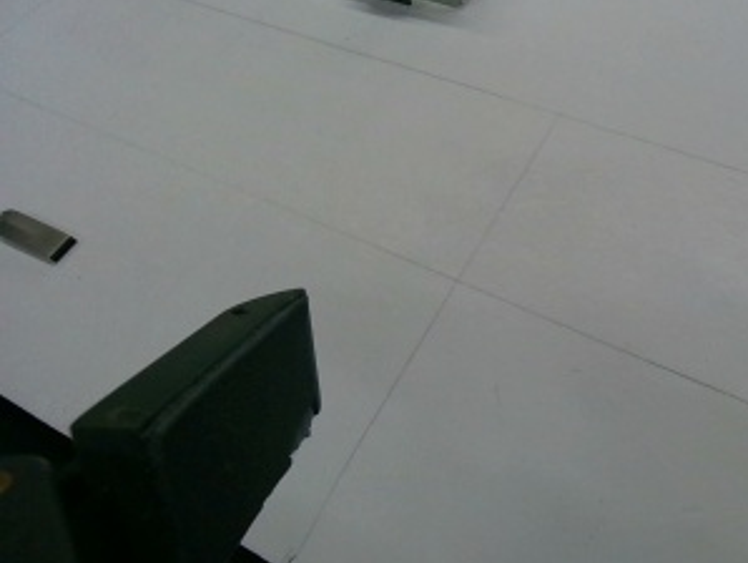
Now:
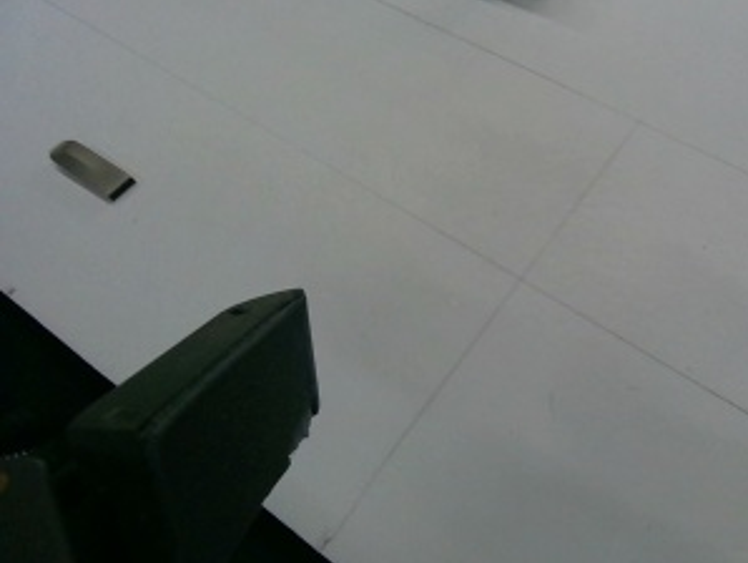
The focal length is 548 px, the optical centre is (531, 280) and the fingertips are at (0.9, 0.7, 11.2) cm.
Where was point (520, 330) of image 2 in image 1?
[462, 329]
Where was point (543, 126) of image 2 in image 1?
[467, 132]
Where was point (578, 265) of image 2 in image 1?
[512, 259]
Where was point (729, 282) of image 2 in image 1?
[660, 255]
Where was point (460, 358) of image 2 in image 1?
[406, 363]
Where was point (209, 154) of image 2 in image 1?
[146, 204]
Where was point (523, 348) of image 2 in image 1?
[466, 346]
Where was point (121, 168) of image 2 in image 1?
[61, 230]
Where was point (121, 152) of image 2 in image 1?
[59, 214]
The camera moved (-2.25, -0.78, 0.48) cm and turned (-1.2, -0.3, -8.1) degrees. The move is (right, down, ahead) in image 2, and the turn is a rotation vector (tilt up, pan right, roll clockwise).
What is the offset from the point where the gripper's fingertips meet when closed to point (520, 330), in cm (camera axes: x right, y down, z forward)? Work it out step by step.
Match in image 1: (462, 329)
Lens distortion: small
Corrected for the turn = (462, 329) rotated by (1.2, 0.3, 8.1) degrees = (460, 307)
Parallax in x = 460 - 520 = -60 px
Pixels from centre = 460 - 531 = -71 px
Depth = (focal length * move right - pixels from centre * move ahead) / parallax = (548 * (-2.25) - (-71) * 0.48) / (-60) = (-1233 - (-34.08)) / (-60) = -1198.92 / (-60) = 20.0 cm
Right of the camera = (x - centre x) * depth / focal length = (520 - 531) * 20.0 / 548 = -0.4 cm
Down from the camera = (y - centre y) * depth / focal length = (330 - 280) * 20.0 / 548 = 1.8 cm
From the fingertips = (right, down, depth) - fingertips = (-0.4, 1.8, 20.0) - (0.9, 0.7, 11.2) = (-1.3, 1.1, 8.8) cm
Would closing now pinch that exact spot? no
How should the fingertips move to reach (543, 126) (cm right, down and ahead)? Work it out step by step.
Match in image 1: (467, 132)
Lens distortion: small
Corrected for the turn = (467, 132) rotated by (1.2, 0.3, 8.1) degrees = (492, 112)
Parallax in x = 492 - 543 = -51 px
Pixels from centre = 492 - 531 = -39 px
Depth = (focal length * move right - pixels from centre * move ahead) / parallax = (548 * (-2.25) - (-39) * 0.48) / (-51) = (-1233 - (-18.72)) / (-51) = -1214.28 / (-51) = 23.8 cm
Right of the camera = (x - centre x) * depth / focal length = (543 - 531) * 23.8 / 548 = 0.5 cm
Down from the camera = (y - centre y) * depth / focal length = (126 - 280) * 23.8 / 548 = -6.7 cm
From the fingertips = (right, down, depth) - fingertips = (0.5, -6.7, 23.8) - (0.9, 0.7, 11.2) = (-0.4, -7.4, 12.6) cm
Would closing now pinch that exact spot? no
